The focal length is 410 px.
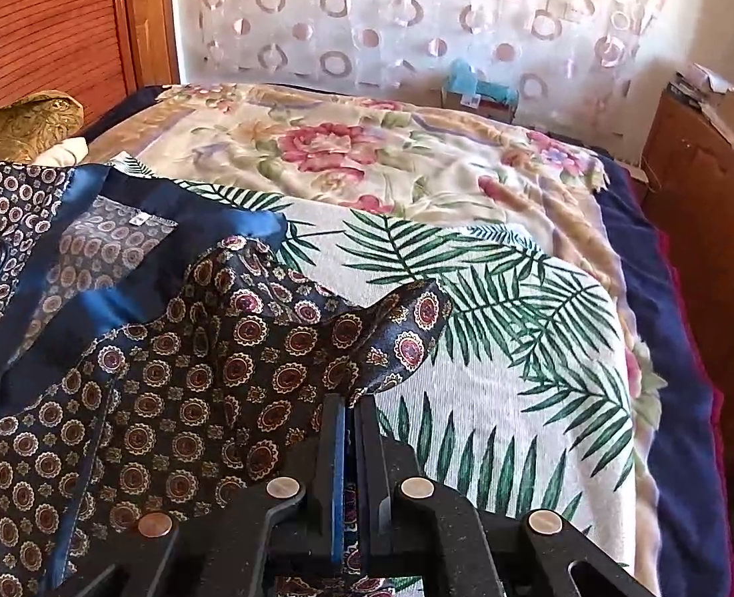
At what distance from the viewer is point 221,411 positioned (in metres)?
0.18

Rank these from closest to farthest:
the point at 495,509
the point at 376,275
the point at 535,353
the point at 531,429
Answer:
the point at 495,509 < the point at 531,429 < the point at 535,353 < the point at 376,275

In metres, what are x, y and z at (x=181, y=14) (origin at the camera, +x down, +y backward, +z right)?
(-1.473, -1.600, -0.938)

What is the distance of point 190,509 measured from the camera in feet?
0.49

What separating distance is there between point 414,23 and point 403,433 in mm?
1828

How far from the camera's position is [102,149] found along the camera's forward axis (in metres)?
0.81

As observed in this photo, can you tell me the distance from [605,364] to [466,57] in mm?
1752

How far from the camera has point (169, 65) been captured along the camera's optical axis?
1757 mm

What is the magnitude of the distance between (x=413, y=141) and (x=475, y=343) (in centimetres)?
89.2

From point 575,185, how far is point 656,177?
3.132 ft

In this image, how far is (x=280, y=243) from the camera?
0.28 meters

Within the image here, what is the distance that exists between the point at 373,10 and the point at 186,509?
1.90 metres

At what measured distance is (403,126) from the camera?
1.06 m

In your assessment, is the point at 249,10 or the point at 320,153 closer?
the point at 320,153

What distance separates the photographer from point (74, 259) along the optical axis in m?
0.26

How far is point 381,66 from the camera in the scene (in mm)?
1670

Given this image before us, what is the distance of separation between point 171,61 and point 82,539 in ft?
7.58

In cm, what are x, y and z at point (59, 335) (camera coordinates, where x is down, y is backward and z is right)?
(2.2, -19.9, -18.5)

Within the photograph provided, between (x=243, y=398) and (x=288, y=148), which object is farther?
(x=288, y=148)

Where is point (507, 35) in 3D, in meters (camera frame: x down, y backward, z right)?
(-1.122, -1.434, 0.612)

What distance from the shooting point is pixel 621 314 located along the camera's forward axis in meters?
0.63

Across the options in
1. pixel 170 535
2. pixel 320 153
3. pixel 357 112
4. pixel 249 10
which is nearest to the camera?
pixel 170 535

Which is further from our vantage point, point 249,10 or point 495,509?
point 249,10
